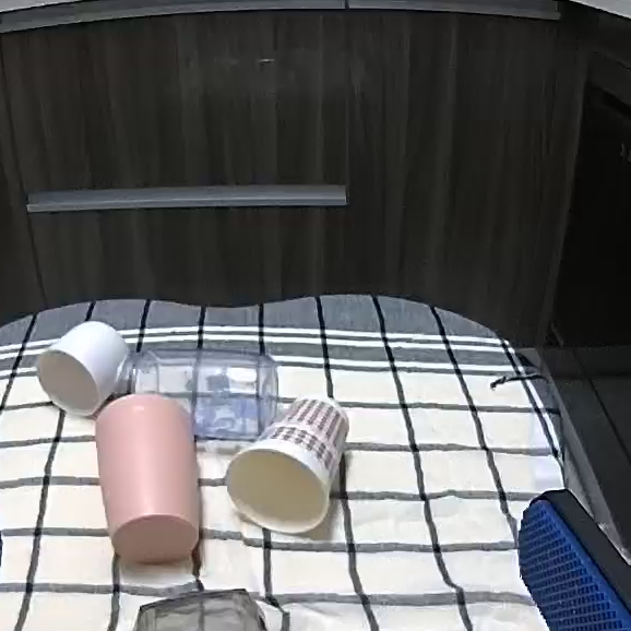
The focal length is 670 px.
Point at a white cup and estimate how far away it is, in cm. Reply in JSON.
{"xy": [83, 368], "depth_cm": 55.3}
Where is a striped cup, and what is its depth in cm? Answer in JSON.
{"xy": [290, 463], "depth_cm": 43.9}
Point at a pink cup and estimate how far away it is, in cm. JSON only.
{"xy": [146, 474], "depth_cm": 43.9}
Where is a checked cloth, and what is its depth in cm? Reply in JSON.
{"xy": [414, 610], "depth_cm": 39.5}
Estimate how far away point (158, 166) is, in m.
1.18
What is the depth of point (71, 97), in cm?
111.5
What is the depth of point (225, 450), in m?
0.54
